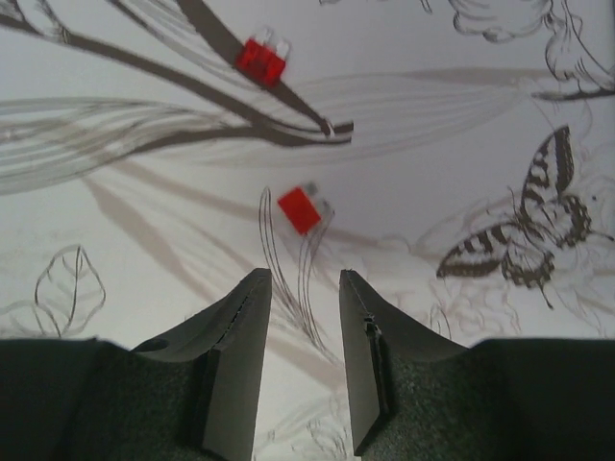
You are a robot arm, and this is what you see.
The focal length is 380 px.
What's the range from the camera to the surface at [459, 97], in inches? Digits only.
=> 6.7
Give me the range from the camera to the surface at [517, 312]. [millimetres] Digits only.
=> 191
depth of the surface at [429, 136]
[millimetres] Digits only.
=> 171
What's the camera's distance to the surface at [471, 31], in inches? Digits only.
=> 6.5
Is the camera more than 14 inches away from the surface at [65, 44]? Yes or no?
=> no
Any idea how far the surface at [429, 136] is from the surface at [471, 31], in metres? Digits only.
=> 0.049
